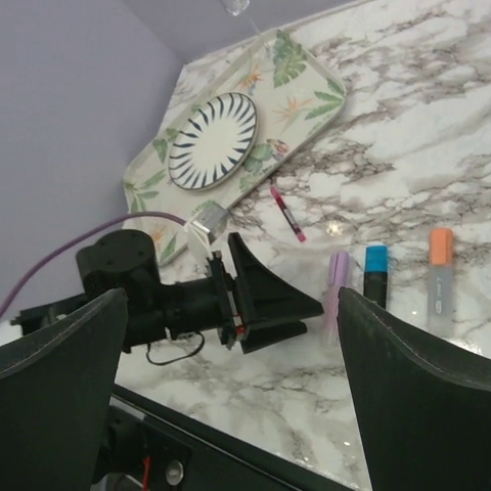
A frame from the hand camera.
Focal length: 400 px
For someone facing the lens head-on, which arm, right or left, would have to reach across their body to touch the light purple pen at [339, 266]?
Right.
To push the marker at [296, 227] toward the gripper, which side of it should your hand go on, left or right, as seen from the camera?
Right.
